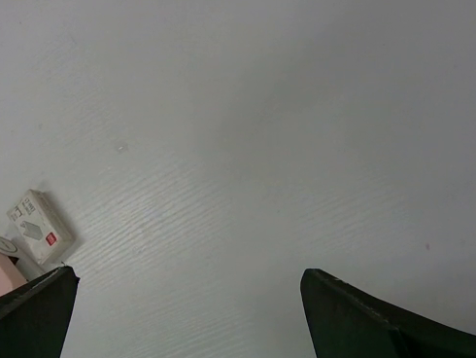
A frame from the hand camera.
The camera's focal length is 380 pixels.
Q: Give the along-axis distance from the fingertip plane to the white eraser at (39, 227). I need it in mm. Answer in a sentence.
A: In the pointing direction, the distance still to close between the jaws and the white eraser at (39, 227) is 111 millimeters.
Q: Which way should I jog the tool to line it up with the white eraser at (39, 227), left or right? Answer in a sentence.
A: With respect to the fingers, the white eraser at (39, 227) is located on the left.
